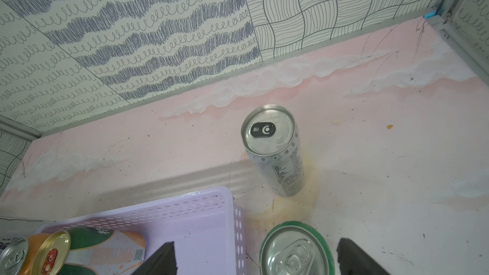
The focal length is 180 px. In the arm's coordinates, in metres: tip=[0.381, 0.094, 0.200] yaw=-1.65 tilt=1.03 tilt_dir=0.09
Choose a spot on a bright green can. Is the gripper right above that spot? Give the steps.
Bright green can: pixel (297, 264)
Spot straight below the gripper: (279, 256)
Offset right in the image ≈ 0.015 m
Offset up in the image ≈ -0.006 m
Image right, in the arm's axes = (cos(yaw), sin(yaw)) = (cos(-1.65), sin(-1.65)) = (-0.079, -0.997)
Image up, in the arm's axes = (-sin(yaw), cos(yaw)) = (0.997, -0.079)
Move = offset right × image right + offset up × image up = 0.015 × (-0.079, -0.997) + (-0.006) × (0.997, -0.079) = (-0.007, -0.014) m
Goal = tip + move = (0.381, 0.094) + (-0.007, -0.014) = (0.374, 0.080) m
Distance to move = √((-0.007)² + (-0.014)²) = 0.016 m
Lined up (within 0.02 m)? 0.016 < 0.02, so yes
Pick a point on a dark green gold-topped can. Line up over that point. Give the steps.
Dark green gold-topped can: pixel (72, 257)
Spot straight below the gripper: (279, 256)
Offset right in the image ≈ -0.245 m
Offset up in the image ≈ -0.002 m
Image right, in the arm's axes = (cos(yaw), sin(yaw)) = (cos(-1.65), sin(-1.65)) = (-0.079, -0.997)
Image up, in the arm's axes = (-sin(yaw), cos(yaw)) = (0.997, -0.079)
Move = offset right × image right + offset up × image up = -0.245 × (-0.079, -0.997) + (-0.002) × (0.997, -0.079) = (0.017, 0.244) m
Goal = tip + move = (0.381, 0.094) + (0.017, 0.244) = (0.398, 0.338) m
Distance to move = √(0.017² + 0.244²) = 0.245 m
Lined up already (within 0.02 m)? 0.245 ≥ 0.02, so no
